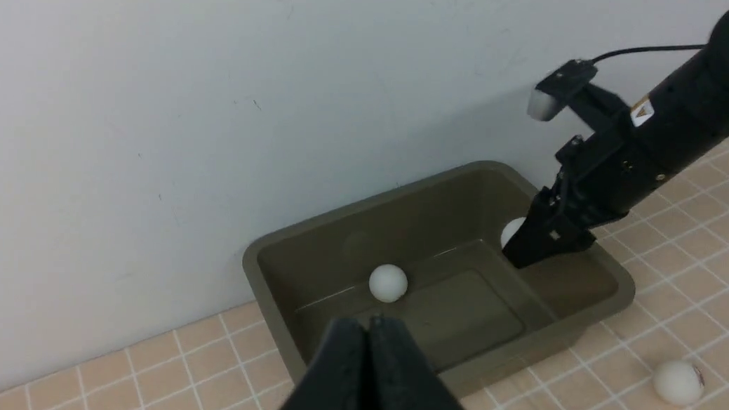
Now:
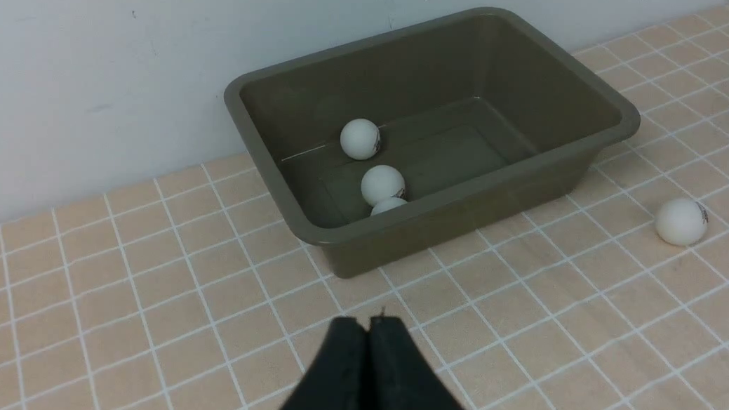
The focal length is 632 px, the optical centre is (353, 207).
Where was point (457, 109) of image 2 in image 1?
[461, 253]
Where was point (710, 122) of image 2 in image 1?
[703, 265]
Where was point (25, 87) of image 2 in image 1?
[58, 264]
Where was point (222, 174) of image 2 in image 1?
[239, 325]
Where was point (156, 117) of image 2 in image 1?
[177, 277]
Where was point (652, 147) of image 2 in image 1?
[648, 294]
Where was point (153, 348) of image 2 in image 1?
out of view
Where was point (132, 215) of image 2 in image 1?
[153, 372]
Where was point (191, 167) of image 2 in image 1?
[209, 317]
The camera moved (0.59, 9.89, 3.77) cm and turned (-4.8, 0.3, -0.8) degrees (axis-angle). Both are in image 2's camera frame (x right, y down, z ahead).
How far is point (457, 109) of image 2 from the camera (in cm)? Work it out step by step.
Same point in image 1: (461, 253)
Lens distortion: small
Without the rotation = (461, 253) rotated by (4.8, -0.3, 0.8) degrees = (457, 201)
Parallax in y = 201 - 109 = 92 px
Pixels from centre = 201 - 207 = -6 px
Depth = (focal length * move down - pixels from centre * move ahead) / parallax = (632 * 9.89 - (-6) * 3.77) / 92 = (6250.48 - (-22.62)) / 92 = 6273.1 / 92 = 68.2 cm
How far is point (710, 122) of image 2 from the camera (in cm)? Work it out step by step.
Same point in image 1: (703, 265)
Lens distortion: small
Without the rotation = (703, 265) rotated by (4.8, -0.3, 0.8) degrees = (697, 217)
Parallax in y = 217 - 122 = 95 px
Pixels from centre = 217 - 207 = 10 px
Depth = (focal length * move down - pixels from centre * move ahead) / parallax = (632 * 9.89 - 10 * 3.77) / 95 = (6250.48 - 37.7) / 95 = 6212.78 / 95 = 65.4 cm
